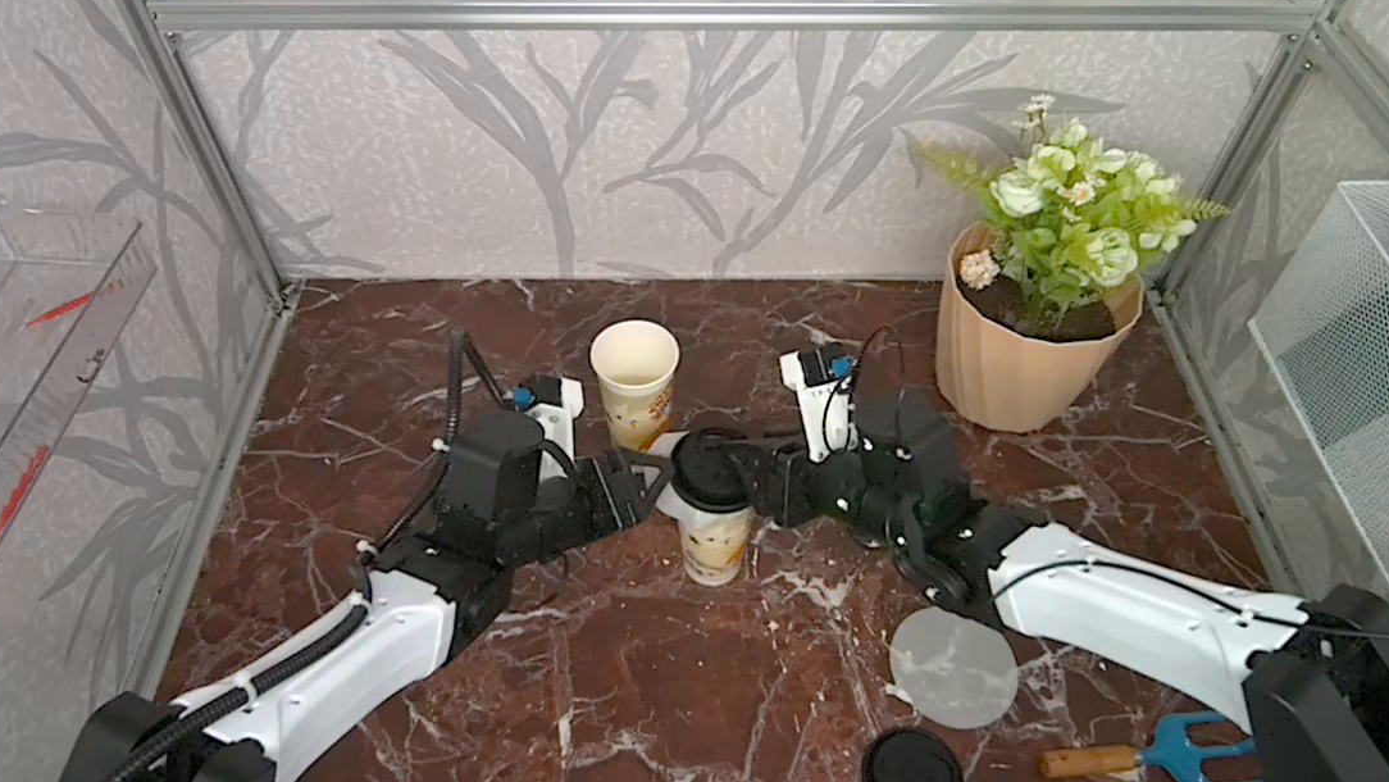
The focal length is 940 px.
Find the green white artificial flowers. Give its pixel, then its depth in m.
(1076, 217), 0.857 m
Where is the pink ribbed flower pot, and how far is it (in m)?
(1003, 362), 0.972 m
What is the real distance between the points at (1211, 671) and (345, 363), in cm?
96.9
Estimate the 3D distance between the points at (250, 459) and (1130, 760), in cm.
94.5
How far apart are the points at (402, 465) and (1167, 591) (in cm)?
78.2
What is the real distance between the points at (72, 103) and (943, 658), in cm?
97.7
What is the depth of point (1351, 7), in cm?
93.8
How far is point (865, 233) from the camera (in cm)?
122.1
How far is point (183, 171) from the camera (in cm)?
107.1
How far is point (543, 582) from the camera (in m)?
0.96
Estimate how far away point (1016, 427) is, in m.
1.08
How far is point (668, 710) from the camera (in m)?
0.88
